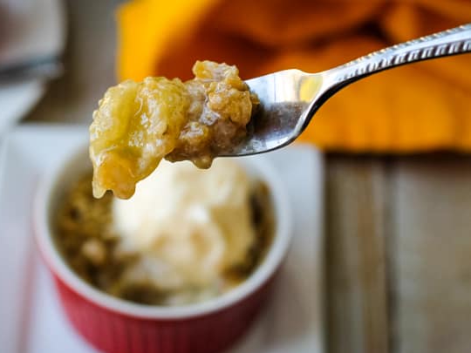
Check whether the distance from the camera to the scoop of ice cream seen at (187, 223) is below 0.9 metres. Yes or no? yes
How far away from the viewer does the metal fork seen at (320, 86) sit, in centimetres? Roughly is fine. 32 centimetres
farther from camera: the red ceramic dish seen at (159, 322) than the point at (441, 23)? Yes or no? no
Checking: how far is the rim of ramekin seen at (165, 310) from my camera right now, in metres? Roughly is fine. 0.39 metres
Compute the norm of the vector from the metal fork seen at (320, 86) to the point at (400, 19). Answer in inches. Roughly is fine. 8 inches
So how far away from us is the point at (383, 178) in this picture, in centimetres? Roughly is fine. 50 centimetres
